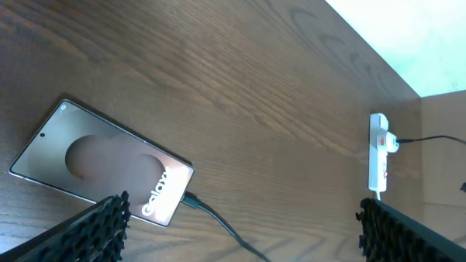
Please report the distance between the fingertips and the phone.
A: 22.6 centimetres
B: 32.3 centimetres
C: 46.4 centimetres
-> A: 22.6 centimetres
